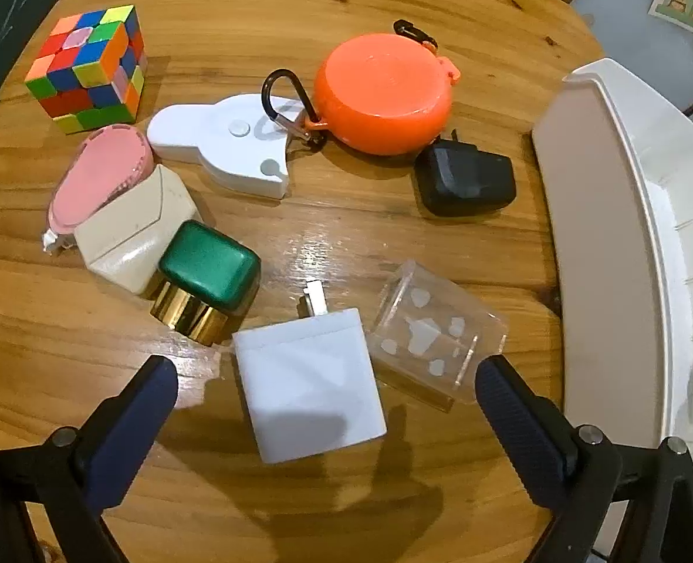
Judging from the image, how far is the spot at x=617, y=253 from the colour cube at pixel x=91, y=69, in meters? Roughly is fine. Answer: 0.28 m
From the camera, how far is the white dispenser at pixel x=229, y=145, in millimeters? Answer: 161 mm
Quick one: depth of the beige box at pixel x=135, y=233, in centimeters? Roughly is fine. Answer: 14 cm
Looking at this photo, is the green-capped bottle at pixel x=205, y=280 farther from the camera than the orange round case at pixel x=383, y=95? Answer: no
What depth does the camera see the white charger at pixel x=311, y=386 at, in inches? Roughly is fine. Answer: 5 in
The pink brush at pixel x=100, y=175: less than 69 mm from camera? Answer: no
